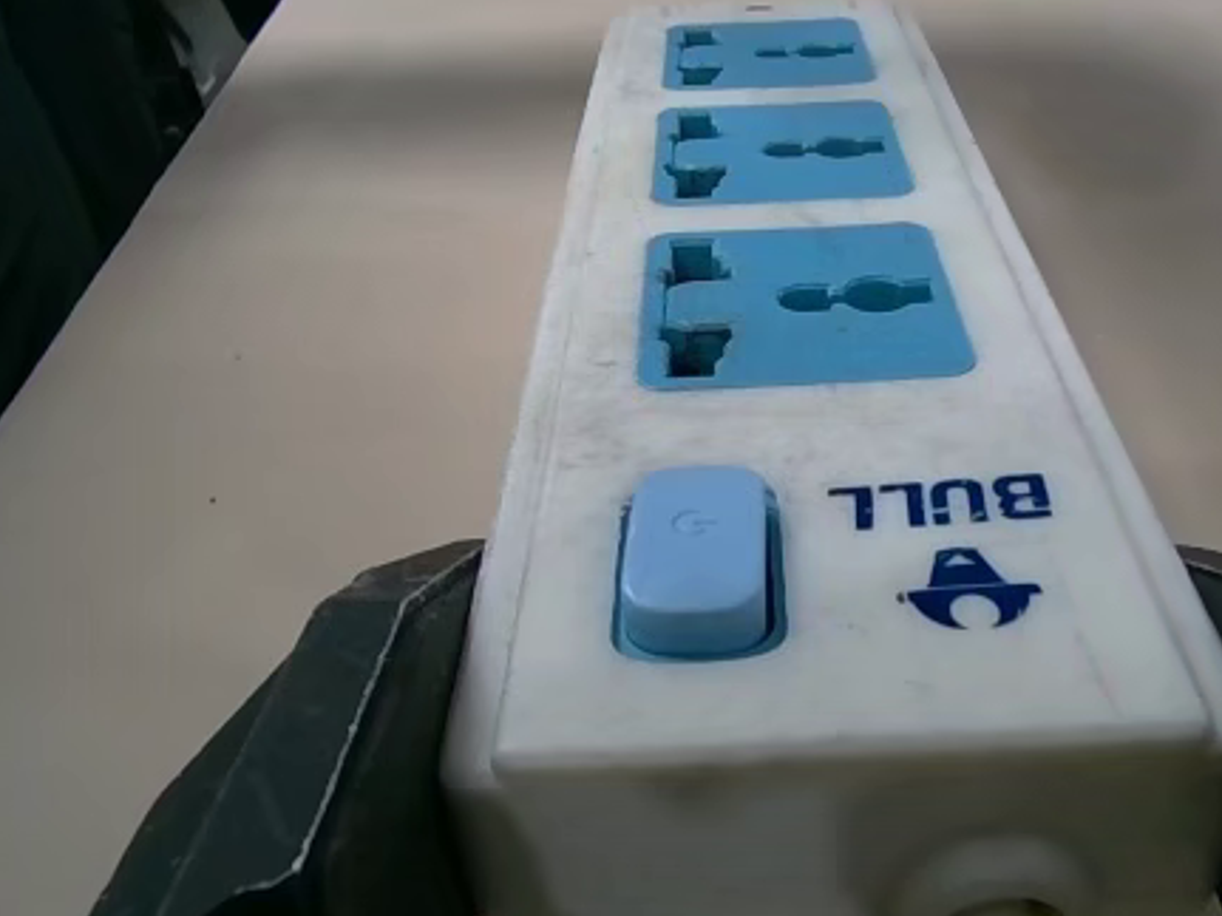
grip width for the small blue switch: 0.4 inches
